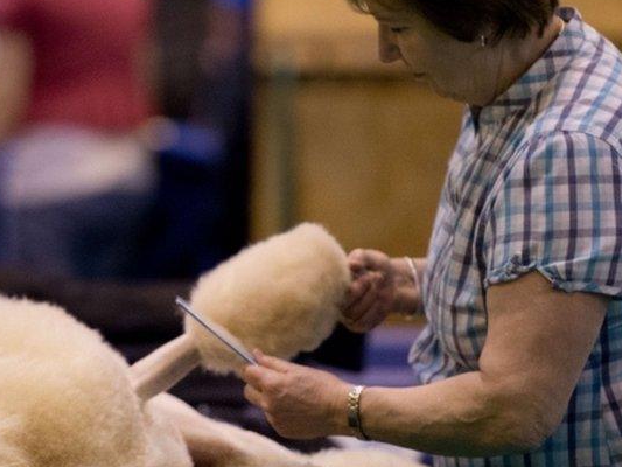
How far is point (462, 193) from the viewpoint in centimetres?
311

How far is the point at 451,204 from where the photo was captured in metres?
3.21

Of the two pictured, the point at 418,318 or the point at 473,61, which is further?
the point at 418,318

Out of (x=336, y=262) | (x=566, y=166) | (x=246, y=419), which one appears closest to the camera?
(x=566, y=166)

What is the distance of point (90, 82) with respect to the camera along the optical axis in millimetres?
8219

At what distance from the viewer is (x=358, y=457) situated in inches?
139

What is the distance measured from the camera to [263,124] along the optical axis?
8031mm

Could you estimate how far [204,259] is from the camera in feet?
27.6

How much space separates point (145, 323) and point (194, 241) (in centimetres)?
399

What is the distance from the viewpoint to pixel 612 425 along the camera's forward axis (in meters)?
3.00

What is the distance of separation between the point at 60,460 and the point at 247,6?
5.98 m

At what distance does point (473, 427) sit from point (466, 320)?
8.3 inches

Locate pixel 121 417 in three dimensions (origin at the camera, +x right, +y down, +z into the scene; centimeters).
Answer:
(-20, 19, 308)

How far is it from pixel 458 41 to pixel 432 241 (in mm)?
420

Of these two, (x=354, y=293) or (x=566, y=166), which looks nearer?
(x=566, y=166)

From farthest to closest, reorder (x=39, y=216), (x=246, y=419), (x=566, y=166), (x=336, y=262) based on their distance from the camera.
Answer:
(x=39, y=216)
(x=246, y=419)
(x=336, y=262)
(x=566, y=166)

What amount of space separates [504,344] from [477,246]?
216mm

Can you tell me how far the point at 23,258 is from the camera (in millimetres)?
8027

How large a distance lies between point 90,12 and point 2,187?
0.56 meters

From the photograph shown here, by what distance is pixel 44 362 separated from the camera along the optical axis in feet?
10.1

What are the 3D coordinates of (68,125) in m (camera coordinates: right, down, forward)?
(-0.67, -0.30, 8.15)

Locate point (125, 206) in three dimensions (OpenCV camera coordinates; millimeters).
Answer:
(-515, -76, 8215)

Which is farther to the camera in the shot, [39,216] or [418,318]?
[39,216]
